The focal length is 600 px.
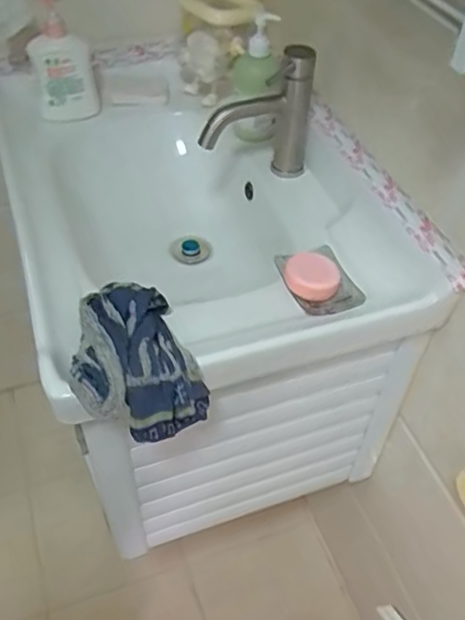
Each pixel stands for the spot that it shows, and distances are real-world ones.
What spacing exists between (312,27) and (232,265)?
372 mm

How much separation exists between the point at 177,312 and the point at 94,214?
22.46 inches

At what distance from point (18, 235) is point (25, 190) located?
0.121 metres

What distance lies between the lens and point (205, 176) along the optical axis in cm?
119.0

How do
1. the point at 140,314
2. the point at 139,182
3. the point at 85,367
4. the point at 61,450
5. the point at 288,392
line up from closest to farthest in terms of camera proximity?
the point at 85,367
the point at 140,314
the point at 288,392
the point at 139,182
the point at 61,450

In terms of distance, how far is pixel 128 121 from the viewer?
1112 mm

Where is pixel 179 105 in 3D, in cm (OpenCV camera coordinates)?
(-9.7, -37.2, 110.8)

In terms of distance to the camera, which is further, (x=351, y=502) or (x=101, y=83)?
(x=351, y=502)

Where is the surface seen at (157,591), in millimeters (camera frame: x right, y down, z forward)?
(-165, 617, 1296)

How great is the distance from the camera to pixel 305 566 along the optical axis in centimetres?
127.0

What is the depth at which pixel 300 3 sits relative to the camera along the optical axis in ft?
2.869

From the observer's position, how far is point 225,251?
98.6 centimetres

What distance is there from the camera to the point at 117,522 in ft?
3.031

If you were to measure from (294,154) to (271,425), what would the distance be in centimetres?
41.3

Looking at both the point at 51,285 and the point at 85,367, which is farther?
the point at 51,285

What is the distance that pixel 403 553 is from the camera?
1.191 metres

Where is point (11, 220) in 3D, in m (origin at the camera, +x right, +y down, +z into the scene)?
(-0.456, -0.183, 1.252)

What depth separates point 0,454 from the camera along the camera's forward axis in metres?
1.612

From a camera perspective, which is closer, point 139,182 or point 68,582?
point 139,182

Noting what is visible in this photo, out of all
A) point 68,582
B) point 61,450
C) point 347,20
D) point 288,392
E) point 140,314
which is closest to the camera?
point 140,314

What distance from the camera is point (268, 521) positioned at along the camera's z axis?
1.378 meters

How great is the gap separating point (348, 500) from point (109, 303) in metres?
0.850

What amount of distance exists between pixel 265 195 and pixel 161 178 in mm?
312
